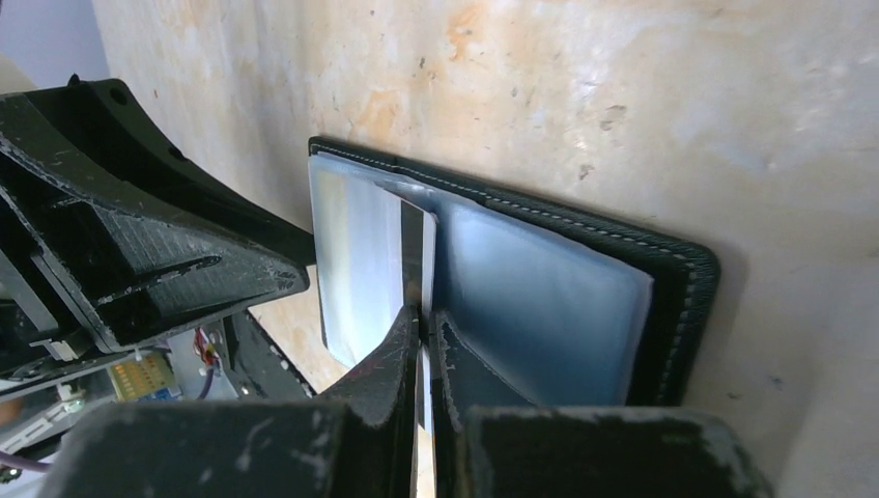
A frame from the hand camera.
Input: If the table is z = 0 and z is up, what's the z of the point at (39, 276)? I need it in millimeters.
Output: 102
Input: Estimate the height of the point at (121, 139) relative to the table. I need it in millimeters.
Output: 62
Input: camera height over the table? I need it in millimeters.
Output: 92
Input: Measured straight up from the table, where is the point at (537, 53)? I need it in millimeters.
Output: 0
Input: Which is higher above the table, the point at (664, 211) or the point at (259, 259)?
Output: point at (259, 259)
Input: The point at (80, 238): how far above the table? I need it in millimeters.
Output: 87
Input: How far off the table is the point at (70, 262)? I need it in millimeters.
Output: 92
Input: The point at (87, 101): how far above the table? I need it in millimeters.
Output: 70
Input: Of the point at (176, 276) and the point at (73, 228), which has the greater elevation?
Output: point at (73, 228)
